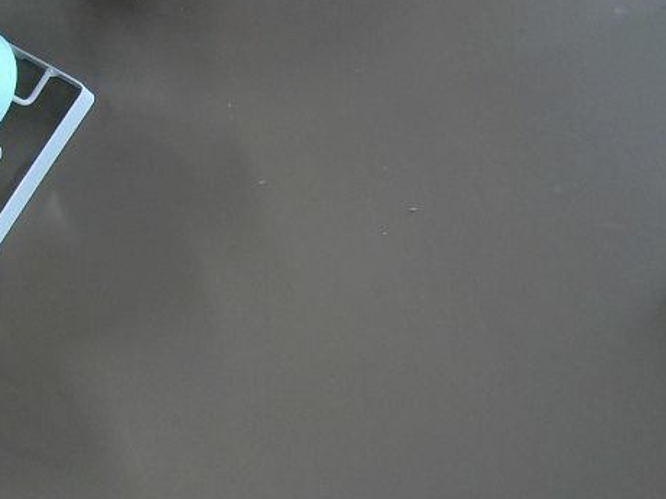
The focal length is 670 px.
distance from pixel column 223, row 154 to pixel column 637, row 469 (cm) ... 29.1
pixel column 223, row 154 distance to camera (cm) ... 40.4
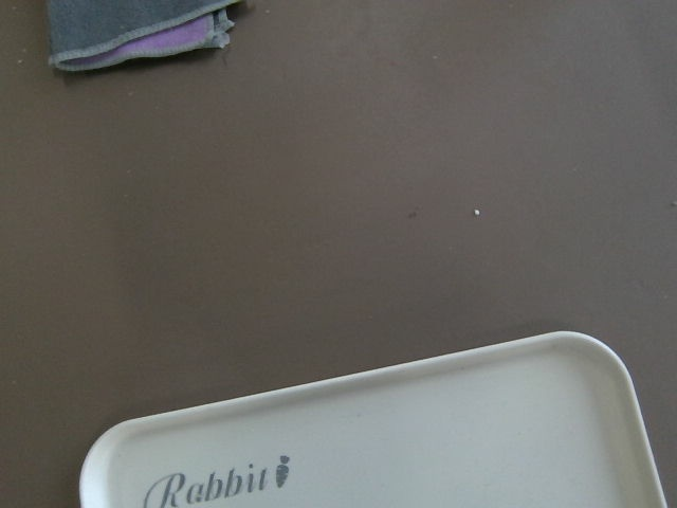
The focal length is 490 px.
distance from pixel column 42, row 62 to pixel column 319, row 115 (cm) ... 19.6
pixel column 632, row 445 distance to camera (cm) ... 26.1
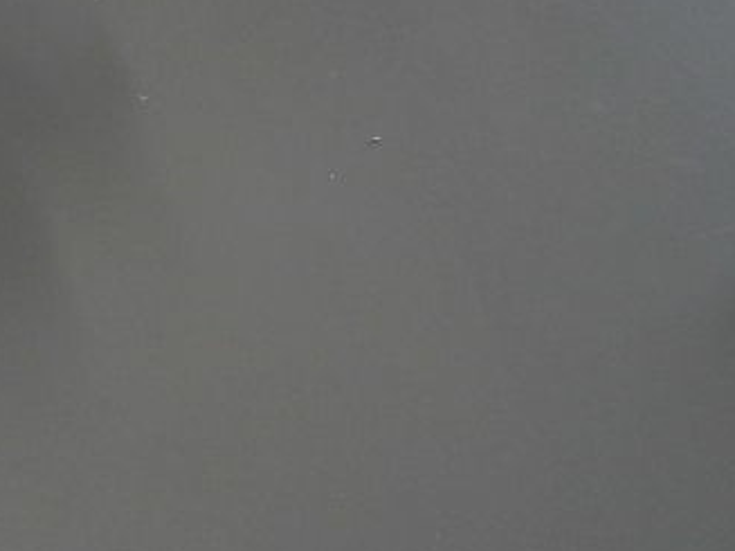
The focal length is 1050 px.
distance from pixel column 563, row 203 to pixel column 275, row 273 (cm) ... 10.9
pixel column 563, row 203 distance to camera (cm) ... 38.9
